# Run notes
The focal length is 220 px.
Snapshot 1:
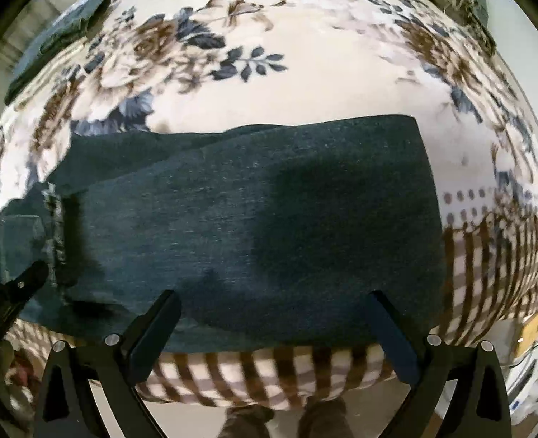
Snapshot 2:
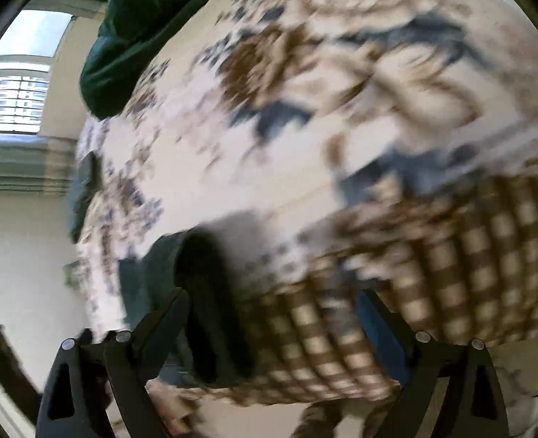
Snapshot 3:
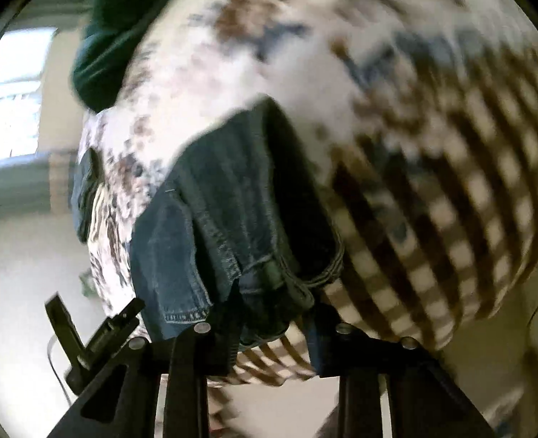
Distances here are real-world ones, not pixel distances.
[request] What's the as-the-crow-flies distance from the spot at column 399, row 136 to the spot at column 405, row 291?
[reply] approx. 3.6 inches
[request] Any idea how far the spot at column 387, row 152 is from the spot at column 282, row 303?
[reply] approx. 4.1 inches
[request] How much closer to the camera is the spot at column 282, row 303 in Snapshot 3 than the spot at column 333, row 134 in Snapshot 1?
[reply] 1.9 inches
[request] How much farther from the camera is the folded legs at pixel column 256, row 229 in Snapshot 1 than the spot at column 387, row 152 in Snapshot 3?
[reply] 1.3 inches
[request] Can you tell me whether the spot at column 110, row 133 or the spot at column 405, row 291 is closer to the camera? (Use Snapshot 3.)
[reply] the spot at column 405, row 291
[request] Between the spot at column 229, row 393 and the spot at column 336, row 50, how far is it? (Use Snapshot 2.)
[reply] approx. 17.9 inches
